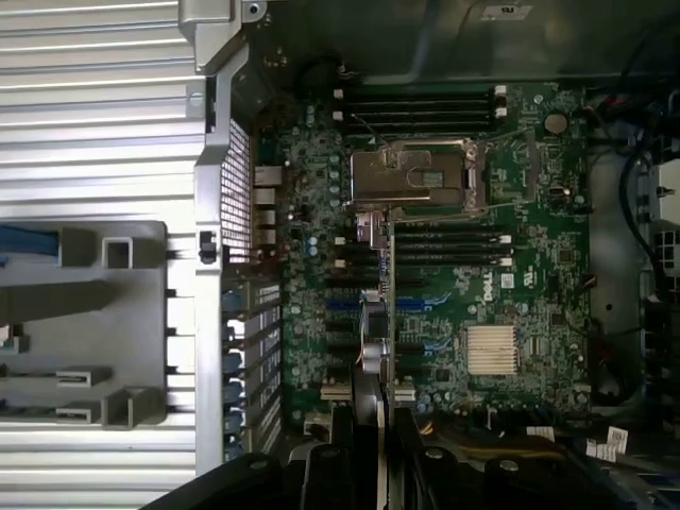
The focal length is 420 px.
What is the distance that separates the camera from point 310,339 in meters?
0.398

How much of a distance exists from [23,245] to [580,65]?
1.648ft

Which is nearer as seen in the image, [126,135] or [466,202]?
[466,202]

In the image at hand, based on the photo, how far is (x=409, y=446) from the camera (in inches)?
4.08

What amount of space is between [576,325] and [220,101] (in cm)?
35.6

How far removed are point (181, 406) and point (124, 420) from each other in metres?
0.053

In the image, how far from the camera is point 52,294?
1.138 feet

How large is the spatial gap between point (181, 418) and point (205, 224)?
0.858 feet

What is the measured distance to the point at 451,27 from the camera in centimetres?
30.3

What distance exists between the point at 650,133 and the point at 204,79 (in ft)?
1.148

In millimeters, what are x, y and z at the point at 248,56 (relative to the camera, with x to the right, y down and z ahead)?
(-58, -130, 266)

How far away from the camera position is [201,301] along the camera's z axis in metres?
0.248

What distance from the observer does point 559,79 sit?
38.4 centimetres

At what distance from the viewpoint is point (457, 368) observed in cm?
38.8

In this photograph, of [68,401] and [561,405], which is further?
[68,401]

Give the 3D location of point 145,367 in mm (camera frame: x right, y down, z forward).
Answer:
(-195, 108, 419)

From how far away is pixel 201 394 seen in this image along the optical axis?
0.247 metres

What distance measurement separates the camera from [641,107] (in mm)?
376

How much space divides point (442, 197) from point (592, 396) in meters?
0.230

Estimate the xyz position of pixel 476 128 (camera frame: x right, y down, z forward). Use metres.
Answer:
(0.128, -0.123, 0.388)

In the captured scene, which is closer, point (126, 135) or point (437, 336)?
point (437, 336)
